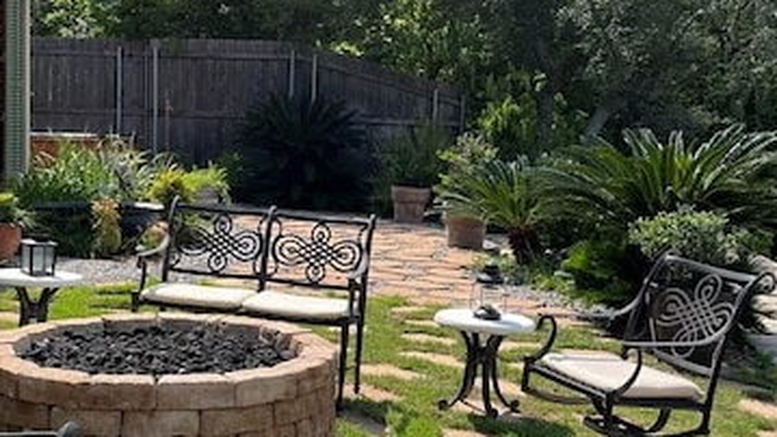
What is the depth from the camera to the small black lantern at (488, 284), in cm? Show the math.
Opposite edges: (489, 255), (488, 320)
True size across the view ≈ 30.4 cm
Apparent size = √((489 − 488)² + (320 − 255)²) = 65 px
Focal length ≈ 1090 px
Distance from the camera = focal length × true size / apparent size = 1090 × 30.4 / 65 = 509.8 cm
